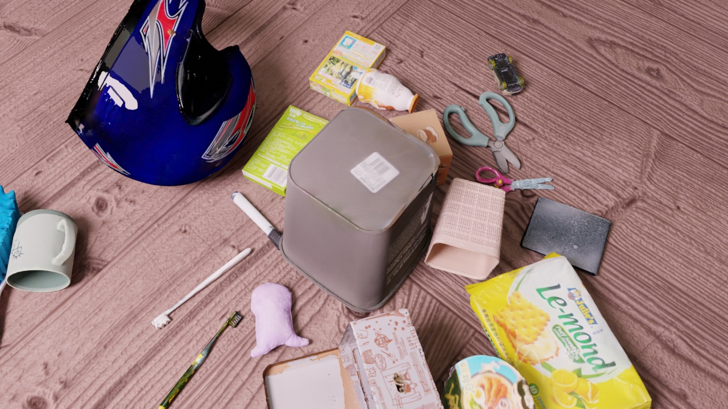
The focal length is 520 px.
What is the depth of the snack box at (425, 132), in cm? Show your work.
Edge pixels: (395, 116), (444, 184)
Real size parallel to the image plane ≈ 13.6 cm
Size in pixels = √((444 - 395)² + (184 - 116)²) = 84 px
Distance from the camera = focal length · real size / size in pixels = 520 · 13.6 / 84 = 84.2 cm
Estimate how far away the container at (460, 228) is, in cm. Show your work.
Edge pixels: (482, 184), (456, 274)
Real size parallel to the image plane ≈ 13.3 cm
Size in pixels = √((482 - 456)² + (274 - 184)²) = 94 px
Distance from the camera = focal length · real size / size in pixels = 520 · 13.3 / 94 = 73.6 cm
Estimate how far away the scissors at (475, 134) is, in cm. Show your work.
Edge pixels: (501, 95), (501, 172)
Real size parallel to the image plane ≈ 13.4 cm
Size in pixels = 172 - 95 = 77 px
Distance from the camera = focal length · real size / size in pixels = 520 · 13.4 / 77 = 90.5 cm
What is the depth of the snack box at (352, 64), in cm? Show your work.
Edge pixels: (368, 38), (326, 96)
Real size parallel to the image plane ≈ 13.3 cm
Size in pixels = √((368 - 326)² + (96 - 38)²) = 72 px
Distance from the camera = focal length · real size / size in pixels = 520 · 13.3 / 72 = 96.1 cm
